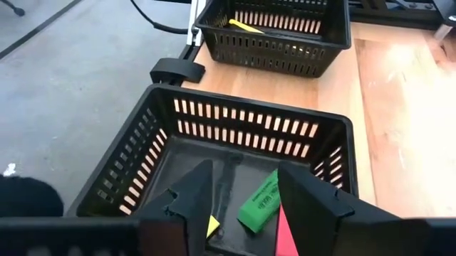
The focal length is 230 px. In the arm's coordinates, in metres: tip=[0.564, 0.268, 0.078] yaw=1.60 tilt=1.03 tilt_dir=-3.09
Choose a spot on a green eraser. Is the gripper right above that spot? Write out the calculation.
Green eraser: pixel (258, 201)
Going straight down, the gripper lands at: (243, 218)
Error right in the picture ≈ 0.011 m
Error up in the picture ≈ 0.012 m
Picture right, in the arm's axes = (cos(yaw), sin(yaw)) = (cos(1.60), sin(1.60)) = (-0.029, 1.000)
Picture up, in the arm's axes = (-sin(yaw), cos(yaw)) = (-1.000, -0.029)
Move = error right · picture right + error up · picture up = 0.011 · (-0.029, 1.000) + 0.012 · (-1.000, -0.029) = (-0.012, 0.011) m
Target = tip + move = (0.564, 0.268) + (-0.012, 0.011) = (0.552, 0.279) m
Length of the move = √((-0.012)² + 0.011²) = 0.016 m
Lined up (within 0.02 m)? 0.016 < 0.02, so yes
